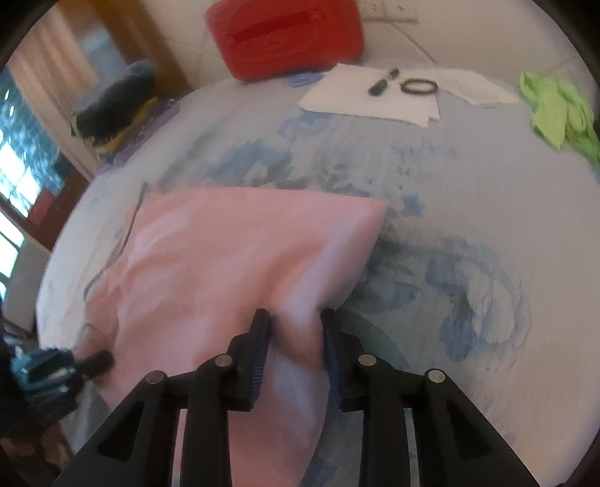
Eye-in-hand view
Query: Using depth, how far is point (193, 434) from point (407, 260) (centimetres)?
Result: 14.0 cm
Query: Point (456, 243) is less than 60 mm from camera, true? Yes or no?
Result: no
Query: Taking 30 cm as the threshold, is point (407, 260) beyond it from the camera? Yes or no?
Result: no
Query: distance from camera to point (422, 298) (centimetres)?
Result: 11.9 cm
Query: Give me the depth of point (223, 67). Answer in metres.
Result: 0.638 m
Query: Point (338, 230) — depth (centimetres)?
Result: 13.4 cm
